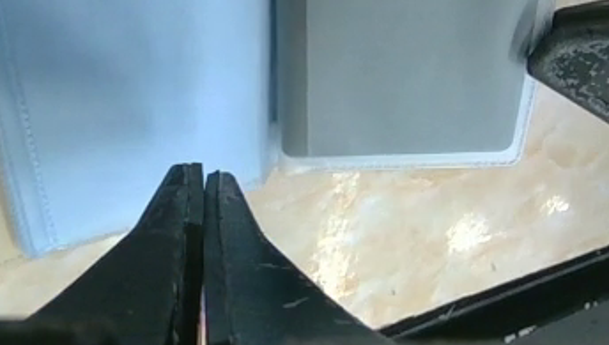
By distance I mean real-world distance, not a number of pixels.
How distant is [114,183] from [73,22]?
0.04 meters

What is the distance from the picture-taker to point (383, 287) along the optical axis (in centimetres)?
26.2

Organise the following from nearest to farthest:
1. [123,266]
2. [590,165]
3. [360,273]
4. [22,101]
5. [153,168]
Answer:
[123,266] < [22,101] < [153,168] < [360,273] < [590,165]

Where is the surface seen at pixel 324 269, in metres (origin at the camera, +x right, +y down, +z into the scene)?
(0.005, 0.029, 0.239)

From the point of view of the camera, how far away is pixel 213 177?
13.6 cm

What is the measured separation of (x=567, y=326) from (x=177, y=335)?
1.027 feet

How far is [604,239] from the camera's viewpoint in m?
0.33

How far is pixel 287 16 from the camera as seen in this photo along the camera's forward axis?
16.0 centimetres

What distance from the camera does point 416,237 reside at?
0.839 feet

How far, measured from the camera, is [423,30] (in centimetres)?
16.4

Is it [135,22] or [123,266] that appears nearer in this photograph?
[123,266]

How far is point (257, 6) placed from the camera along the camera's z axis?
158 millimetres

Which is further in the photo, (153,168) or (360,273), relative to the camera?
(360,273)

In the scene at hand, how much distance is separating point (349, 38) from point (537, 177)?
0.13 metres

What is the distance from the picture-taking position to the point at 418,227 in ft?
0.83

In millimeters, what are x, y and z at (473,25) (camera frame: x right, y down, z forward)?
(35, -31, 166)

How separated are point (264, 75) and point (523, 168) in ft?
0.41

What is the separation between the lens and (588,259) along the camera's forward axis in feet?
1.16

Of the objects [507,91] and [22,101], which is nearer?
[22,101]

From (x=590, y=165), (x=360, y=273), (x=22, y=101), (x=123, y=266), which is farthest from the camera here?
(x=590, y=165)

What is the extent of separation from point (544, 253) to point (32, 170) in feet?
0.71

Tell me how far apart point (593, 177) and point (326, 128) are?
0.15m

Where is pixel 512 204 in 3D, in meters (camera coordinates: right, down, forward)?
(0.070, 0.010, 0.274)
